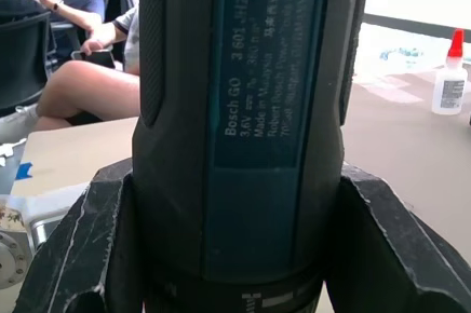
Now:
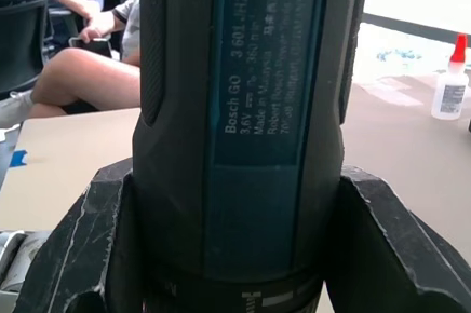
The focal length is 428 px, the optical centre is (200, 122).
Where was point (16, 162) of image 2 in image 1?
[22, 174]
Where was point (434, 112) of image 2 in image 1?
[435, 108]
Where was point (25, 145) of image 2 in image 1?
[30, 157]
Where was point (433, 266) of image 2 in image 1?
on the gripper
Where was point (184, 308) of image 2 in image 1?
on the gripper
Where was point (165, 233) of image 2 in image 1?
on the gripper
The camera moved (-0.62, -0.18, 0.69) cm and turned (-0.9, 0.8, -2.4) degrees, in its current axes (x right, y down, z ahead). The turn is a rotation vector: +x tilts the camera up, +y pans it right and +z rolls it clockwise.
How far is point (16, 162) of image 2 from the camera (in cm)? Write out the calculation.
Same point in image 1: (22, 174)
Lens distortion: small
Corrected for the turn = (22, 174) rotated by (0.9, -0.8, 2.4) degrees = (13, 160)
Disparity in x = 13 - 16 = -3 px, too small to triangulate
Estimated depth ≈ 53.1 cm
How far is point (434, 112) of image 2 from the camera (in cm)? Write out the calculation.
Same point in image 1: (435, 108)
Lens distortion: small
Corrected for the turn = (435, 108) rotated by (0.9, -0.8, 2.4) degrees = (428, 111)
Disparity in x = 428 - 434 = -6 px, too small to triangulate
Estimated depth ≈ 60.6 cm
